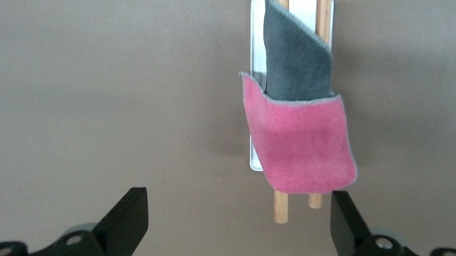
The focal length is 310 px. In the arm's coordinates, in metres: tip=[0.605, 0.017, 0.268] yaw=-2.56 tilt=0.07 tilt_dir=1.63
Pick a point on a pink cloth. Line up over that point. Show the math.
Pink cloth: pixel (299, 136)
Going straight down, the gripper lands at: (255, 123)
Offset right in the image ≈ 0.045 m
Offset up in the image ≈ -0.008 m
Image right, in the arm's axes = (cos(yaw), sin(yaw)) = (cos(-2.56), sin(-2.56)) = (-0.836, -0.549)
Image up, in the arm's axes = (-sin(yaw), cos(yaw)) = (0.549, -0.836)
Move = offset right · image right + offset up · image up = 0.045 · (-0.836, -0.549) + (-0.008) · (0.549, -0.836) = (-0.042, -0.018) m
New position = tip + move = (0.605, 0.017) + (-0.042, -0.018) = (0.563, -0.001) m
Length of the move = √((-0.042)² + (-0.018)²) = 0.046 m
Lined up before the move (within 0.02 m)? 0.046 ≥ 0.02, so no
